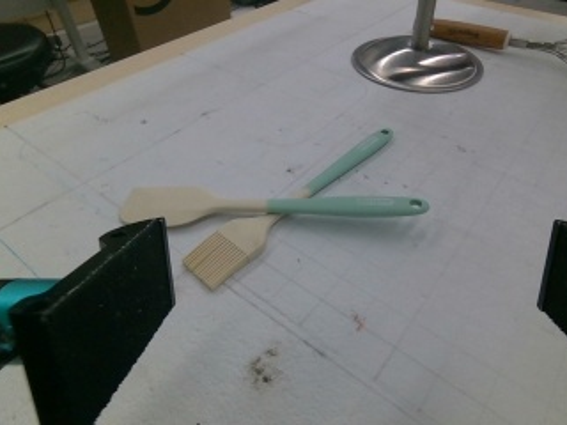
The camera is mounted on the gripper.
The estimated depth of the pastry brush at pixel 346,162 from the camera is 29.9 centimetres.
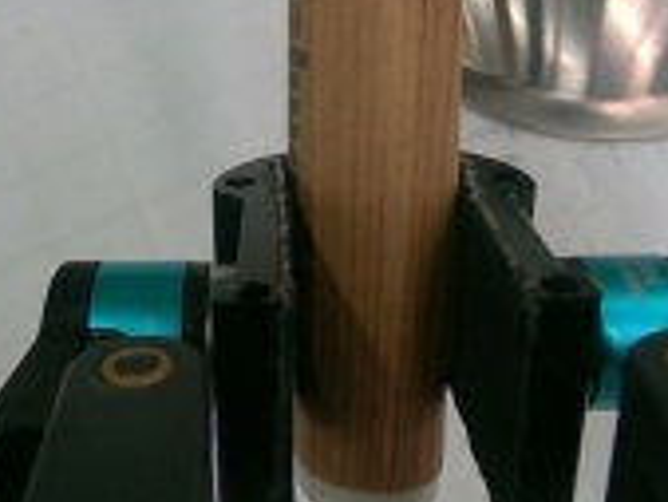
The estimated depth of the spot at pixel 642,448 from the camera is 7.0 centimetres.
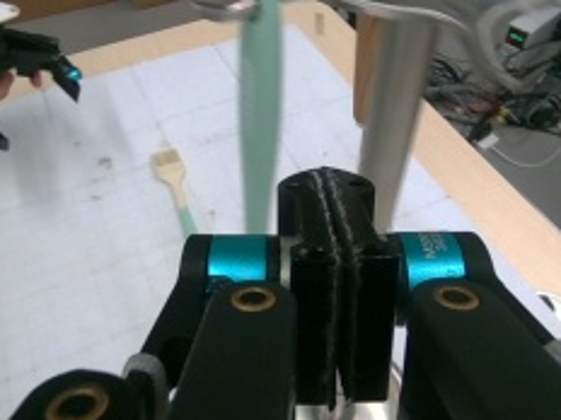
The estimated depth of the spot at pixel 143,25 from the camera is 194.3 centimetres.
